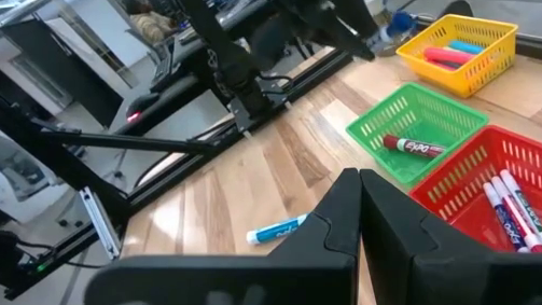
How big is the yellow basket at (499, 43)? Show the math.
True span ≈ 12.4 cm
Edges: (425, 78), (501, 23)
Apparent span = √((501 − 425)² + (78 − 23)²) = 94 px
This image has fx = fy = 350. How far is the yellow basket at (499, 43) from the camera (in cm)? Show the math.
Distance = focal length × true span ÷ apparent span = 350 × 12.4 ÷ 94 = 46.2 cm
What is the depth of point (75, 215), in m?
2.98
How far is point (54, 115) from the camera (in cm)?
388.7
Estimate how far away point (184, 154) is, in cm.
76.7
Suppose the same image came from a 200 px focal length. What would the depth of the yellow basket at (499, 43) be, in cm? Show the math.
Distance = focal length × true span ÷ apparent span = 200 × 12.4 ÷ 94 = 26.4 cm
